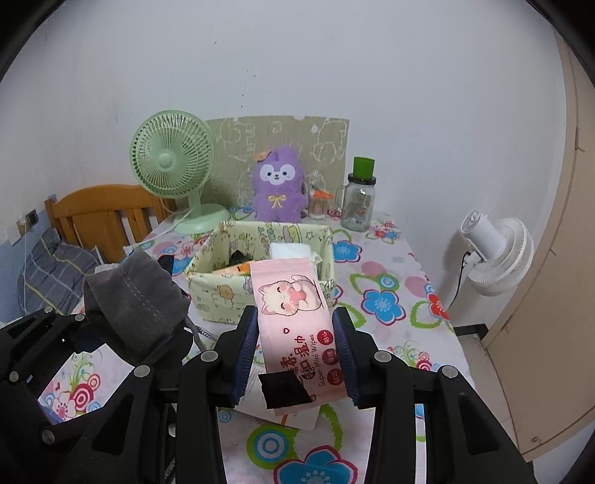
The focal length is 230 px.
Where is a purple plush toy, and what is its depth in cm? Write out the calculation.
Position in the image: (277, 177)
Endpoints: (252, 184), (301, 184)
Size in the image = 301 − 252 = 49 px
True size ≈ 13.0 cm
Depth = focal length × true size / size in the image = 230 × 13.0 / 49 = 61.0 cm
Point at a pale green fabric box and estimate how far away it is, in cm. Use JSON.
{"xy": [219, 298], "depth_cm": 28.6}
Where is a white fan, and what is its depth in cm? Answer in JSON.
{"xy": [490, 254], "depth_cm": 53.2}
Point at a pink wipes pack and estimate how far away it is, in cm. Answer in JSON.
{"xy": [294, 316], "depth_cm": 11.7}
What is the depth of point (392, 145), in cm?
57.7
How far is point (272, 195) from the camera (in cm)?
56.0
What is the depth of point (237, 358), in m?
0.077
